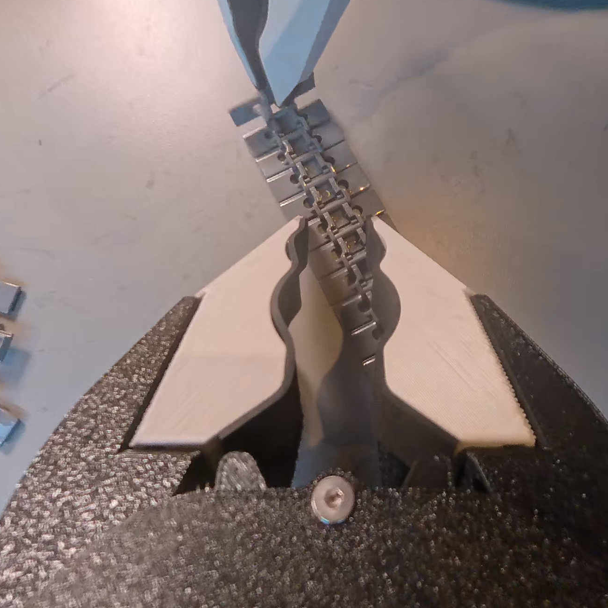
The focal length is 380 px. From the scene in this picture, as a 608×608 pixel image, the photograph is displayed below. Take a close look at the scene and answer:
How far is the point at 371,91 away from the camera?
157 mm

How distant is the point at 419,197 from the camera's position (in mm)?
151

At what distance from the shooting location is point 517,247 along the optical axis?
0.475 ft

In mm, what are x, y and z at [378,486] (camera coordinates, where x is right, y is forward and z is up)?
(30, 145, -66)

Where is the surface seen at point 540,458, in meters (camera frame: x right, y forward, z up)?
(0.039, 0.060, -0.025)

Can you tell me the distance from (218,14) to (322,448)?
0.647ft

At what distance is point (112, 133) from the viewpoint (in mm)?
168

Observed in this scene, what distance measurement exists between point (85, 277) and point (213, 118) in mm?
86

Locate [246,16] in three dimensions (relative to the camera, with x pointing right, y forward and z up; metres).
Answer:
(-0.018, 0.116, 0.095)

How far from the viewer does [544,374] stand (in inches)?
2.84

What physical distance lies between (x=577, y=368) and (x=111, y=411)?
0.512ft

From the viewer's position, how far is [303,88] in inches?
5.78

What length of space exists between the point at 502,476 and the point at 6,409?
17.7 centimetres

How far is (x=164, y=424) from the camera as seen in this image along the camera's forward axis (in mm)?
72

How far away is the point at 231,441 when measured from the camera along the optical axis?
0.226 ft

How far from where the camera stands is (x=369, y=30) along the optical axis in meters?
0.159
